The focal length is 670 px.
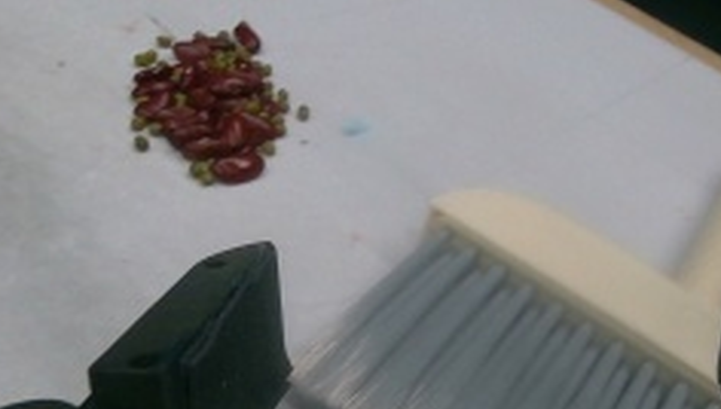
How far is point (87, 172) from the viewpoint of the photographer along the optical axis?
0.666 ft

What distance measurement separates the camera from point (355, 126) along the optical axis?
25.4 cm

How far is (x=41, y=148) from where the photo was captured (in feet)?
0.678

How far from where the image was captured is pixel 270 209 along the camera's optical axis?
0.681ft

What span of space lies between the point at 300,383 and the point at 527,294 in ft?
0.230

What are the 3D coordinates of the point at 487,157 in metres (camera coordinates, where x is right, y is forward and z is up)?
(0.050, 0.258, 0.018)

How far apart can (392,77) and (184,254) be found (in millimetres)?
138

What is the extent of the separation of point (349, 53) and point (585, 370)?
18.1 cm

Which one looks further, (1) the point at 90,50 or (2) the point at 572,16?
(2) the point at 572,16

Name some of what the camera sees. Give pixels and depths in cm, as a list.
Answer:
- bristles (569, 358): 17.0 cm
- beans (206, 108): 23.1 cm

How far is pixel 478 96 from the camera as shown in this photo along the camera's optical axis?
29.5 cm

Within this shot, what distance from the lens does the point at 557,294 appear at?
182 millimetres

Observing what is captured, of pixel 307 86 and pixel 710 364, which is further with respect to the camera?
pixel 307 86

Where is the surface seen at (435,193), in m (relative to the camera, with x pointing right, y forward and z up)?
(0.027, 0.232, 0.004)

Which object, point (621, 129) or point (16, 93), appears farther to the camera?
point (621, 129)

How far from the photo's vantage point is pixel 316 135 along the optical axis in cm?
24.3

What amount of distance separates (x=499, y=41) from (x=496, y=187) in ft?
0.436

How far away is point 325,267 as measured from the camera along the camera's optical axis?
0.635 ft
